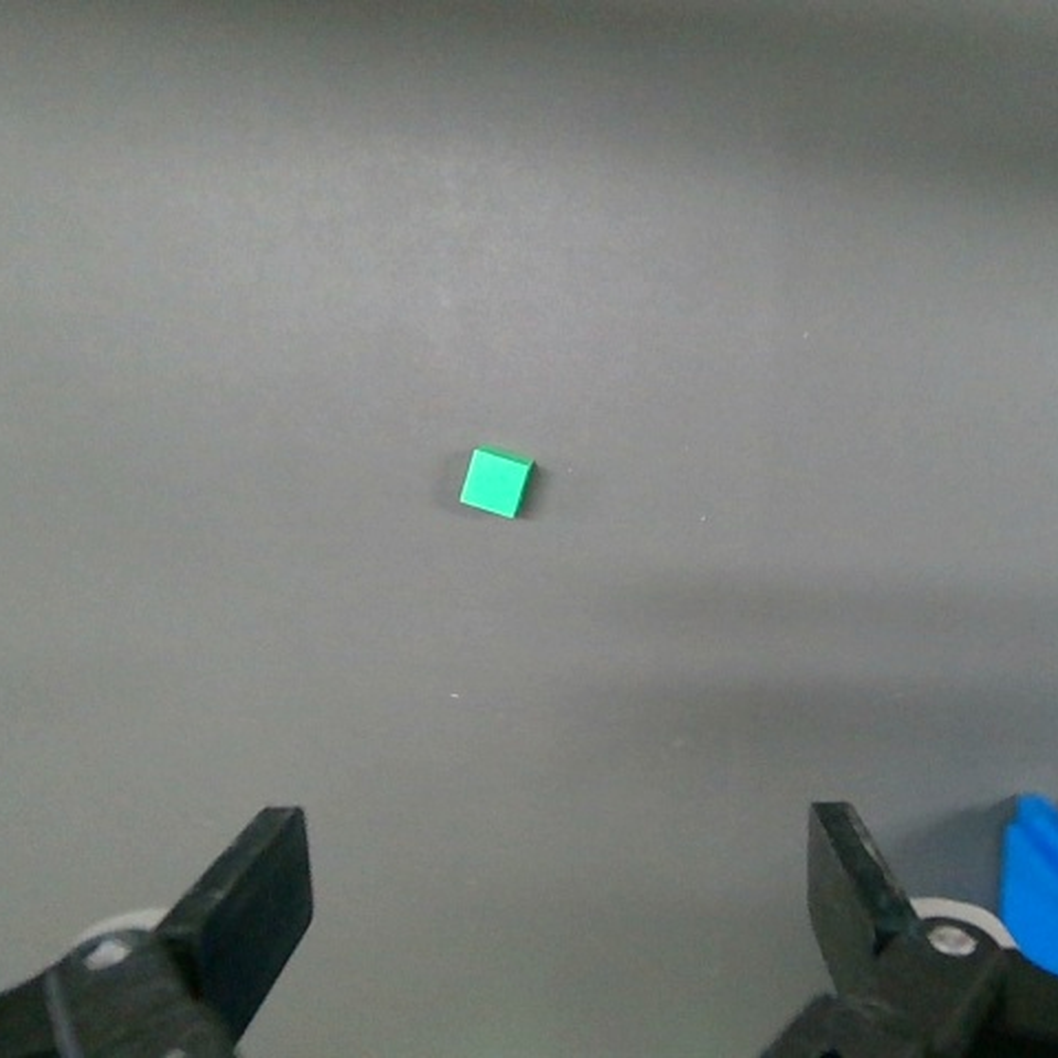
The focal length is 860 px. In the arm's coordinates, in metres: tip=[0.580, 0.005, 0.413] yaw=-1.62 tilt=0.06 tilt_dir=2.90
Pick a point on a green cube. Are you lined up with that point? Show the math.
Green cube: pixel (499, 474)
Going straight down, the gripper lands at: (608, 536)
Gap right in the image ~ -0.070 m
Gap up in the image ~ 0.044 m
Image right, in the arm's axes = (cos(yaw), sin(yaw)) = (cos(-1.62), sin(-1.62)) = (-0.049, -0.999)
Image up, in the arm's axes = (-sin(yaw), cos(yaw)) = (0.999, -0.049)
Move = gap right * image right + gap up * image up = -0.070 * (-0.049, -0.999) + 0.044 * (0.999, -0.049) = (0.047, 0.068) m
Target = tip + move = (0.580, 0.005) + (0.047, 0.068) = (0.627, 0.073) m
Distance to move = sqrt(0.047**2 + 0.068**2) = 0.083 m
Lined up (within 0.02 m)? 0.083 >= 0.02, so no
